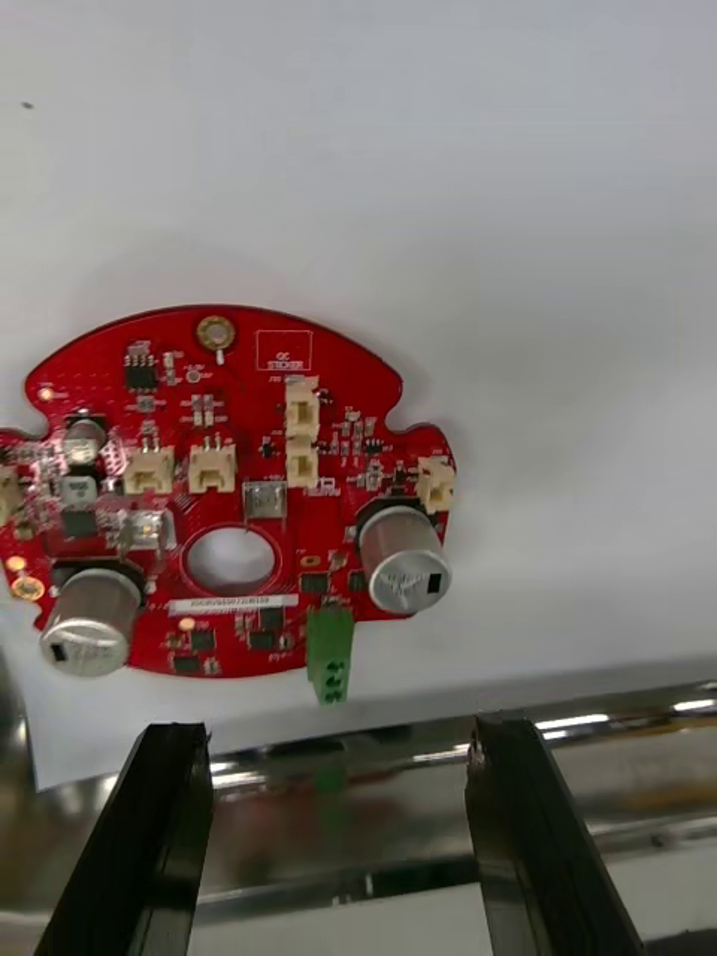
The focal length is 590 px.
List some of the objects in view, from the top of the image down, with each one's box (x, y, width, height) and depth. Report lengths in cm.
- red circuit board: [0, 305, 454, 373], 10.1 cm
- shiny metal bar: [0, 672, 717, 263], 14.1 cm

